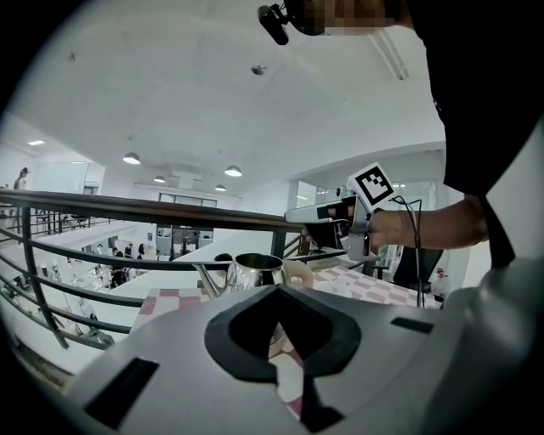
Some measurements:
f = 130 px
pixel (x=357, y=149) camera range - 173.5 cm.
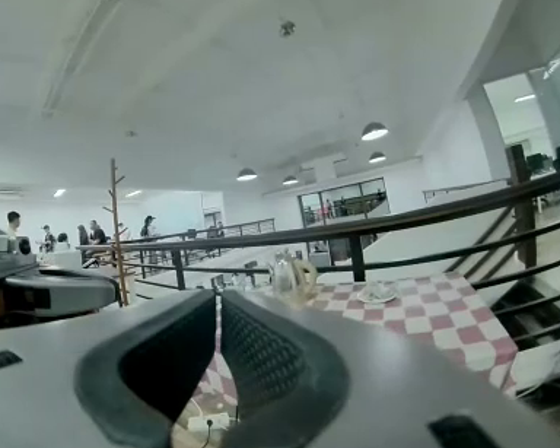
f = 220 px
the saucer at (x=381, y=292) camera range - 87.9 cm.
